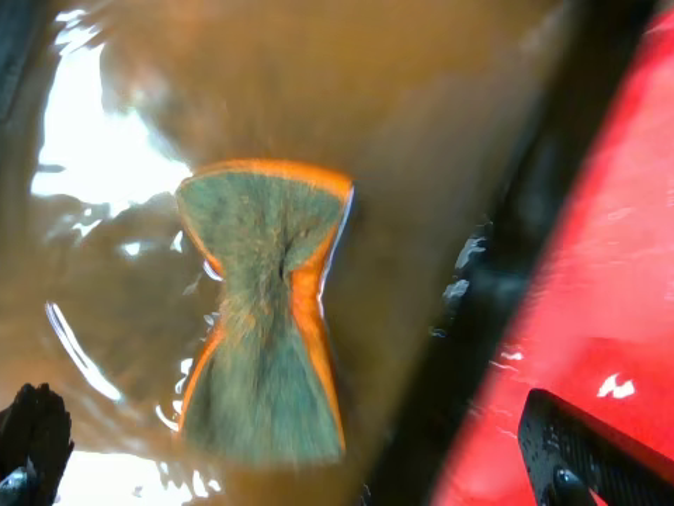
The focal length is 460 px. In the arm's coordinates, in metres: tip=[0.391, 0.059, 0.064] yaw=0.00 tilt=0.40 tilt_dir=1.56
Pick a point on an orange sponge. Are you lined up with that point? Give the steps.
Orange sponge: pixel (264, 323)
Spot straight below the gripper: (290, 361)
Offset right in the picture ~ -0.007 m
Offset up in the picture ~ 0.011 m
Picture right, in the arm's axes = (cos(yaw), sin(yaw)) = (cos(0.00), sin(0.00)) = (1.000, 0.000)
Picture up, in the arm's axes = (-sin(yaw), cos(yaw)) = (0.000, 1.000)
Move = offset right * picture right + offset up * picture up = -0.007 * (1.000, 0.000) + 0.011 * (0.000, 1.000) = (-0.007, 0.011) m
Target = tip + move = (0.391, 0.059) + (-0.007, 0.011) = (0.384, 0.070) m
Length of the move = sqrt((-0.007)**2 + 0.011**2) = 0.013 m
Lined up (within 0.02 m)? 0.013 < 0.02, so yes
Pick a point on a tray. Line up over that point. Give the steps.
Tray: pixel (645, 281)
Spot straight below the gripper: (290, 361)
Offset right in the picture ~ 0.130 m
Offset up in the picture ~ 0.021 m
Picture right, in the arm's axes = (cos(yaw), sin(yaw)) = (cos(0.00), sin(0.00)) = (1.000, 0.000)
Picture up, in the arm's axes = (-sin(yaw), cos(yaw)) = (0.000, 1.000)
Move = offset right * picture right + offset up * picture up = 0.130 * (1.000, 0.000) + 0.021 * (0.000, 1.000) = (0.130, 0.021) m
Target = tip + move = (0.391, 0.059) + (0.130, 0.021) = (0.521, 0.080) m
Length of the move = sqrt(0.130**2 + 0.021**2) = 0.132 m
Lined up to begin with (within 0.02 m)? 0.132 >= 0.02, so no
